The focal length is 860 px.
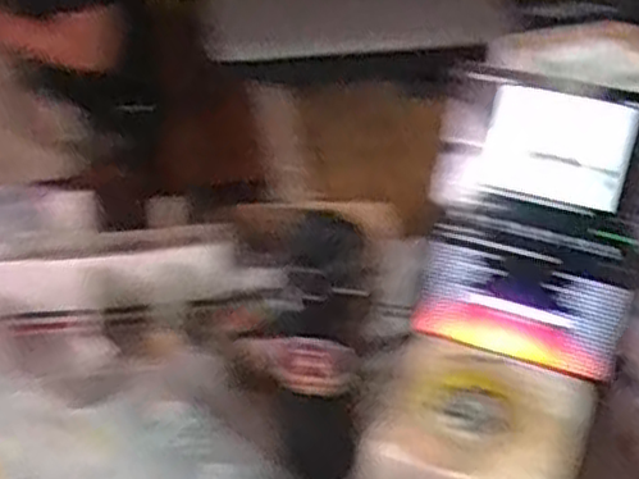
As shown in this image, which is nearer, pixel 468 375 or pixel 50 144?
pixel 468 375

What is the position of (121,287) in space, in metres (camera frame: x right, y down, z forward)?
(-0.196, 0.047, 0.852)

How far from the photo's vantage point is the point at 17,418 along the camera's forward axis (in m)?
0.647

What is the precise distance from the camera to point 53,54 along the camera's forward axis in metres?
1.971

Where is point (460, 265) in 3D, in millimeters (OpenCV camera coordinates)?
(121, 23, 737)

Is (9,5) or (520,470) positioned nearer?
(520,470)

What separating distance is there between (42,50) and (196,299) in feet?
4.123

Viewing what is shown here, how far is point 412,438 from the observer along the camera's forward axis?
66.4 cm

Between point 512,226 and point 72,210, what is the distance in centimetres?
53.9

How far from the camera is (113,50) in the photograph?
7.263ft

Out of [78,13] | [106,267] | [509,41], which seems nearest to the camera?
[106,267]

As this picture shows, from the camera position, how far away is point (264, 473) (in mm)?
739

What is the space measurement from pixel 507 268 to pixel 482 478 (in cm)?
18.4

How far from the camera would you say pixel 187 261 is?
87.2 cm

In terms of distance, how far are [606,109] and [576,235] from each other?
0.343 feet

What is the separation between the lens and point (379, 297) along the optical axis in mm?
998

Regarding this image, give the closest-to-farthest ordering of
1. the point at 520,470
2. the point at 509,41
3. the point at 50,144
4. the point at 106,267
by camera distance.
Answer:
1. the point at 520,470
2. the point at 106,267
3. the point at 509,41
4. the point at 50,144

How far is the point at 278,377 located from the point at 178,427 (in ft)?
0.356

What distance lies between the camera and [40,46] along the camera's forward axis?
192.5 cm

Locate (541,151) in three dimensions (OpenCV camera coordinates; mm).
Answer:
(178, -70, 690)

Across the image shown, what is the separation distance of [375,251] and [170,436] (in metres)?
0.374

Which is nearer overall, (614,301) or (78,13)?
(614,301)

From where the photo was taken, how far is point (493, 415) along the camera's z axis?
0.676m
